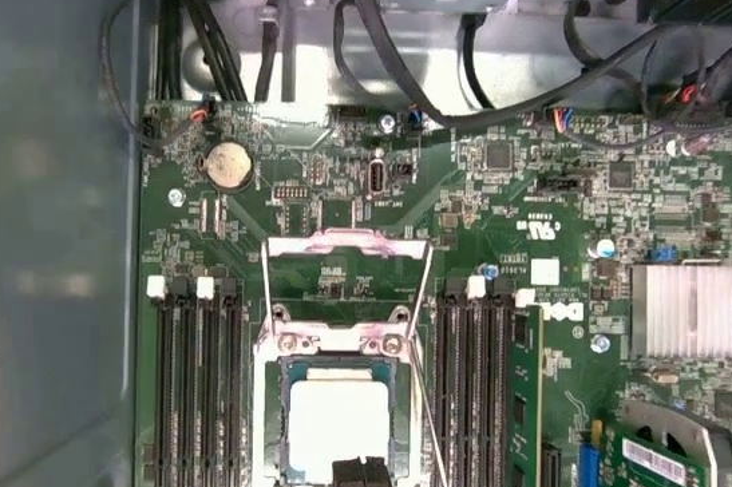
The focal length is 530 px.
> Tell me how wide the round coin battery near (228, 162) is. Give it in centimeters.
about 2.3 cm
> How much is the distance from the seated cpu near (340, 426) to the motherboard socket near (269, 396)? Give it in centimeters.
about 3.4 cm
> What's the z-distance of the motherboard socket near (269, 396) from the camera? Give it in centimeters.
about 23.6 cm
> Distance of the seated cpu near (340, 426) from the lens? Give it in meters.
about 0.230 m
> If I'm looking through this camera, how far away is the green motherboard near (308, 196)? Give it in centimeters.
about 24.1 cm
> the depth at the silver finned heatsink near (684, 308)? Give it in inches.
about 9.3 in
